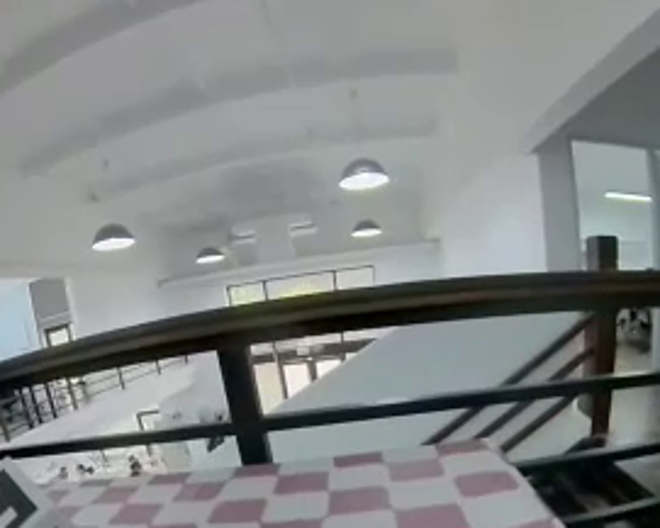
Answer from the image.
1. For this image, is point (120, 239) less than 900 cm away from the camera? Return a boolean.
True
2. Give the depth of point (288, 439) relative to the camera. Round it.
164 cm, roughly.
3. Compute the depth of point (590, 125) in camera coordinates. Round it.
The depth is 274 cm.
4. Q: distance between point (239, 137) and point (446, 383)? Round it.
I get 404 cm.
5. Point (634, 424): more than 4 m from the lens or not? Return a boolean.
False
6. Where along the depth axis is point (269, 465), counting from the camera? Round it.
About 56 cm.
